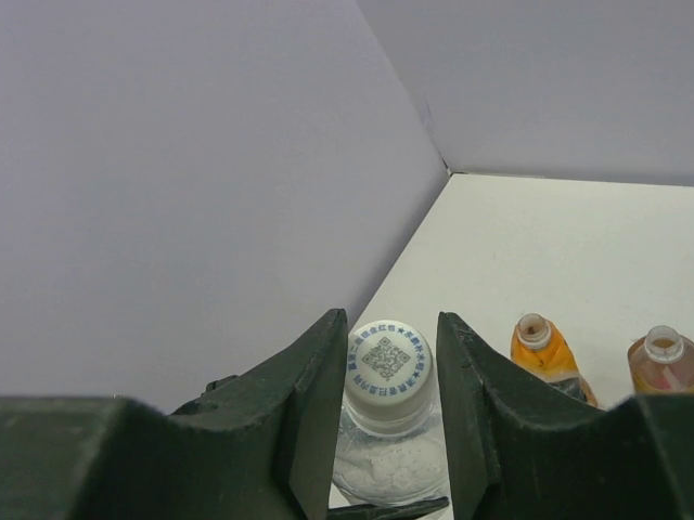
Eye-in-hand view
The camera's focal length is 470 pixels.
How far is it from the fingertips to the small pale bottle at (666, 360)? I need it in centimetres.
35.9

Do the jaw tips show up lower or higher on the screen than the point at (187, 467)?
Higher

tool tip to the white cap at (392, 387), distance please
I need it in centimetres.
2.2

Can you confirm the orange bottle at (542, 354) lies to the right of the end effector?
Yes

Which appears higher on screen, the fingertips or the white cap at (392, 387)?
The fingertips

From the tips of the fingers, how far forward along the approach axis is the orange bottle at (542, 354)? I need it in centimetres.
13.4

